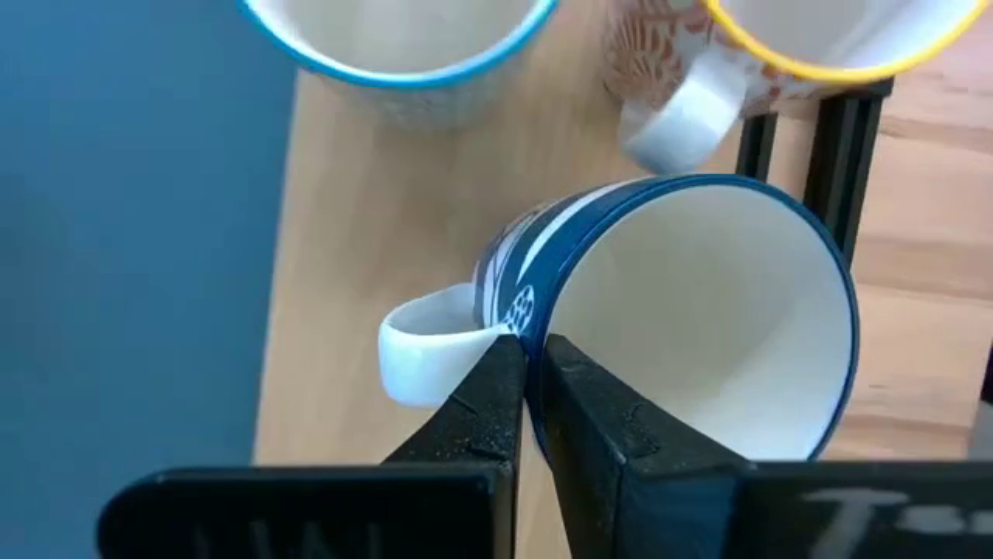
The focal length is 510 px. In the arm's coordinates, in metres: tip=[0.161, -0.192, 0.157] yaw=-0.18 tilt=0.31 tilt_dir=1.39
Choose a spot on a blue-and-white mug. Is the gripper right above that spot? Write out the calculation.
Blue-and-white mug: at (681, 336)
Where the gripper would land: (512, 297)
Error right in the picture ≈ 0.041 m
Error up in the picture ≈ 0.001 m
Picture right, in the arm's axes = (cos(yaw), sin(yaw)) = (cos(-0.18), sin(-0.18)) = (0.984, -0.179)
Picture up, in the arm's axes = (-sin(yaw), cos(yaw)) = (0.179, 0.984)
Move = error right × picture right + error up × picture up = 0.041 × (0.984, -0.179) + 0.001 × (0.179, 0.984) = (0.041, -0.006) m
Goal = tip + move = (0.161, -0.192) + (0.041, -0.006) = (0.202, -0.198) m
Distance to move = √(0.041² + (-0.006)²) = 0.041 m
Lined up (within 0.02 m)? 0.041 ≥ 0.02, so no
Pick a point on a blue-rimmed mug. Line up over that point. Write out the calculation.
Blue-rimmed mug: at (394, 38)
Where the gripper would land: (512, 297)
Error right in the picture ≈ -0.054 m
Error up in the picture ≈ 0.117 m
Picture right, in the arm's axes = (cos(yaw), sin(yaw)) = (cos(-0.18), sin(-0.18)) = (0.984, -0.179)
Picture up, in the arm's axes = (-sin(yaw), cos(yaw)) = (0.179, 0.984)
Move = error right × picture right + error up × picture up = -0.054 × (0.984, -0.179) + 0.117 × (0.179, 0.984) = (-0.032, 0.125) m
Goal = tip + move = (0.161, -0.192) + (-0.032, 0.125) = (0.129, -0.067) m
Distance to move = √((-0.032)² + 0.125²) = 0.129 m
Lined up to begin with (within 0.02 m)? 0.129 ≥ 0.02, so no
